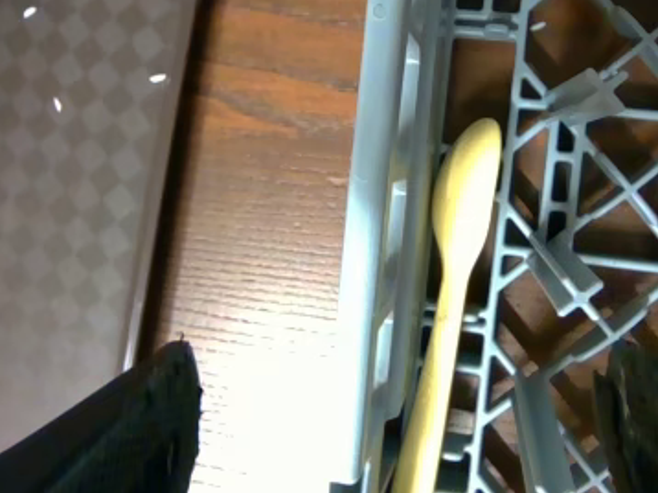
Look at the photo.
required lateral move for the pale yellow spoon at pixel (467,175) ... Right.
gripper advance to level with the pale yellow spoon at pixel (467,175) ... 12cm.
